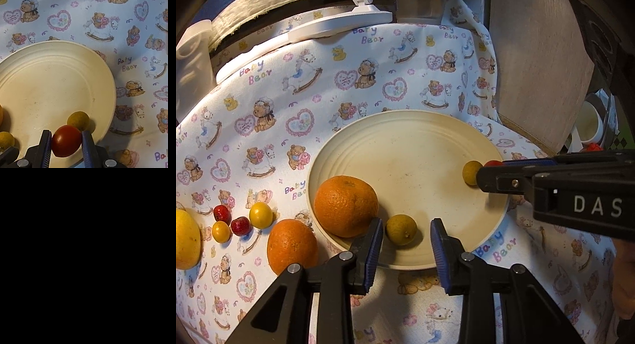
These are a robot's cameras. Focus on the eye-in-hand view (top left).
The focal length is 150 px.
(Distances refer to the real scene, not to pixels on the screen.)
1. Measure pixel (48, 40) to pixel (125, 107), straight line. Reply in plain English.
I'd say 6.0 inches.
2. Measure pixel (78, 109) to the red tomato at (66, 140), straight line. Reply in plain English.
I'd say 2.5 inches.
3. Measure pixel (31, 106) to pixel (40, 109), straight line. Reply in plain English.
I'd say 0.6 inches.
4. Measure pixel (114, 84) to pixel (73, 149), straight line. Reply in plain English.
I'd say 3.2 inches.
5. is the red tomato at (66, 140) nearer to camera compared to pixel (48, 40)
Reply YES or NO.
YES
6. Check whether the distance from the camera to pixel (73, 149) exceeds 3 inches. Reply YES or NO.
YES
